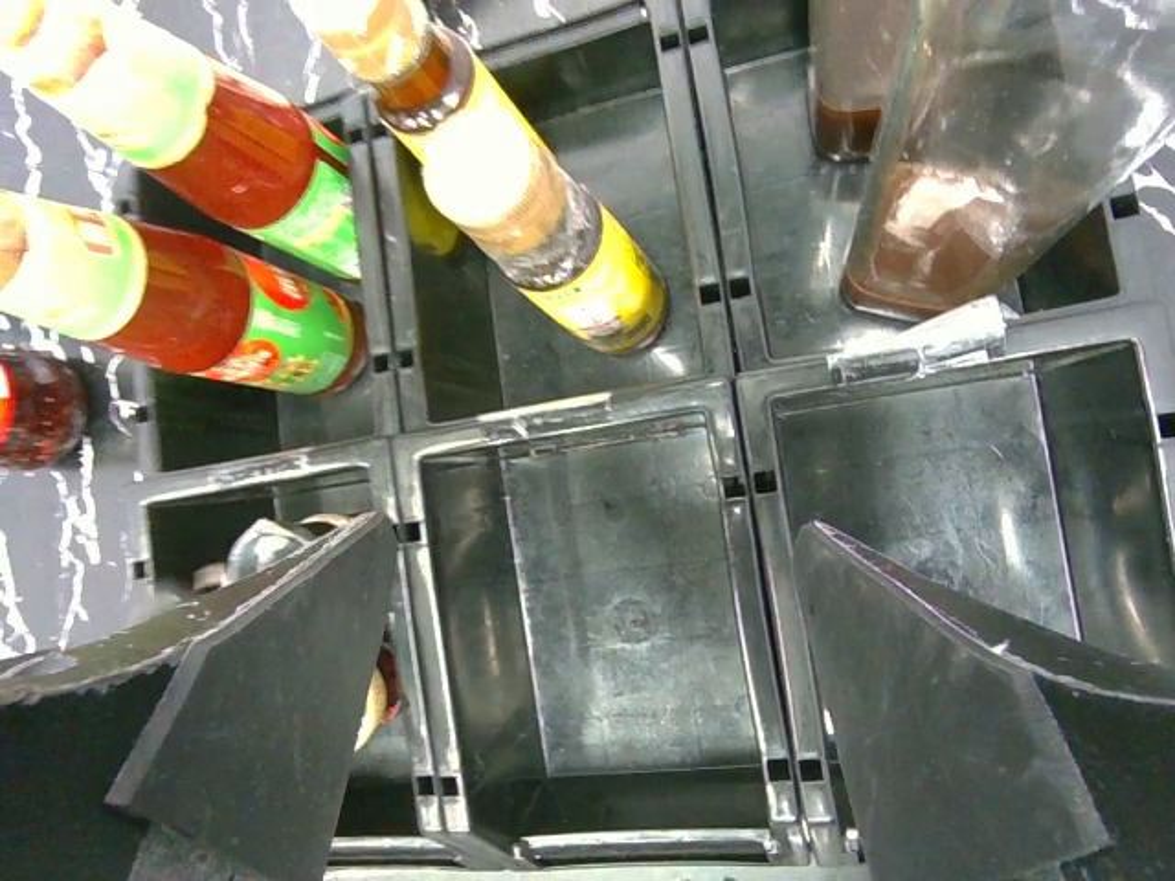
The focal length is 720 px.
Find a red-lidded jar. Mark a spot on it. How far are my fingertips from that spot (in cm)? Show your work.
Where the fingertips would meet: at (586, 542), depth: about 14.9 cm
Red-lidded jar: at (43, 399), depth: about 37.0 cm
Ahead = object depth - fingertip depth = 37.0 - 14.9 = 22.1 cm
Right of the fingertips: about -28.6 cm
Down from the fingertips: about -4.5 cm
Distance = sqrt(ahead^2 + right^2 + down^2) = sqrt(22.1^2 + (-28.6)^2 + (-4.5)^2) = 36.4 cm
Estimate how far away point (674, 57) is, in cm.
24.2
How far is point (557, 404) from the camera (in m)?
0.24
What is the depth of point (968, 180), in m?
0.17
